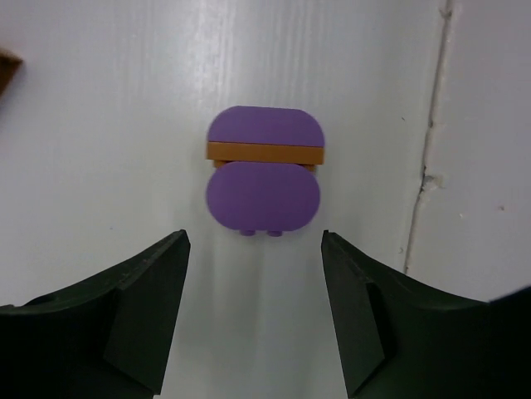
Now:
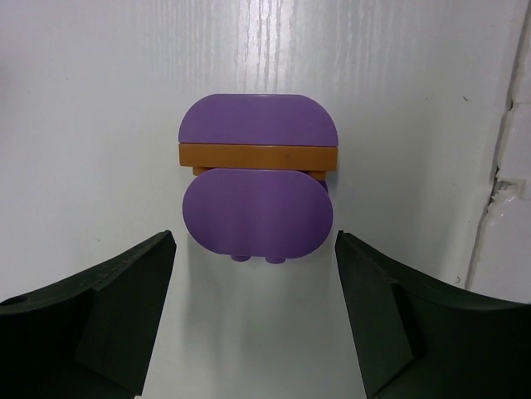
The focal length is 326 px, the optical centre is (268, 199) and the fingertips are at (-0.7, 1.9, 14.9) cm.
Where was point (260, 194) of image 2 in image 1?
[267, 182]
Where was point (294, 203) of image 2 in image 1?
[293, 188]
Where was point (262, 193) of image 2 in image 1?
[269, 180]
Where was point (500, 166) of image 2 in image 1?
[426, 166]
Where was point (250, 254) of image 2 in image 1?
[255, 229]
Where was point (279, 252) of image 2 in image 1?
[279, 226]
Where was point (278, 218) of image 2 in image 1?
[280, 199]
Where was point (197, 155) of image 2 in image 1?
[222, 151]
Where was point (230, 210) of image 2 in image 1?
[244, 194]
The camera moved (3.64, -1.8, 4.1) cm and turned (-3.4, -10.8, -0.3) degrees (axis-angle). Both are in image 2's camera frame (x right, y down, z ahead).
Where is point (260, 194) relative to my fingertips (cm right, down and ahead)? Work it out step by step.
In image 1: (267, 182)
Lens distortion: small
With the camera's turn undone = (267, 182) rotated by (3.4, 10.8, 0.3) degrees = (329, 162)
Parallax in x = 329 - 260 = 69 px
Pixels from centre = 329 - 268 = 61 px
Depth = (focal length * move right - pixels from centre * move ahead) / parallax = (326 * 3.64 - 61 * 4.1) / 69 = (1186.64 - 250.1) / 69 = 936.54 / 69 = 13.6 cm
Right of the camera = (x - centre x) * depth / focal length = (260 - 268) * 13.6 / 326 = -0.3 cm
Down from the camera = (y - centre y) * depth / focal length = (194 - 199) * 13.6 / 326 = -0.2 cm
Offset = (right, down, depth) - fingertips = (-0.3, -0.2, 13.6) - (-0.7, 1.9, 14.9) = (0.4, -2.1, -1.3) cm
Between the fingers? no
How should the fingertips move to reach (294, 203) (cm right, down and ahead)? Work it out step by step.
In image 1: (293, 188)
Lens distortion: small
With the camera's turn undone = (293, 188) rotated by (3.4, 10.8, 0.3) degrees = (357, 168)
Parallax in x = 357 - 294 = 63 px
Pixels from centre = 357 - 268 = 89 px
Depth = (focal length * move right - pixels from centre * move ahead) / parallax = (326 * 3.64 - 89 * 4.1) / 63 = (1186.64 - 364.9) / 63 = 821.74 / 63 = 13.0 cm
Right of the camera = (x - centre x) * depth / focal length = (294 - 268) * 13.0 / 326 = 1.0 cm
Down from the camera = (y - centre y) * depth / focal length = (203 - 199) * 13.0 / 326 = 0.2 cm
Offset = (right, down, depth) - fingertips = (1.0, 0.2, 13.0) - (-0.7, 1.9, 14.9) = (1.7, -1.7, -1.9) cm
Between the fingers? no
